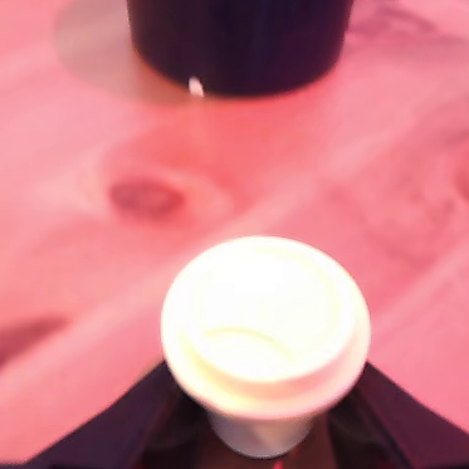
How much is the width of the beige coffee capsule seen at 265,328? Round it. Reply in plain English.
=> The span of the beige coffee capsule seen at 265,328 from edge to edge is 0.03 m.
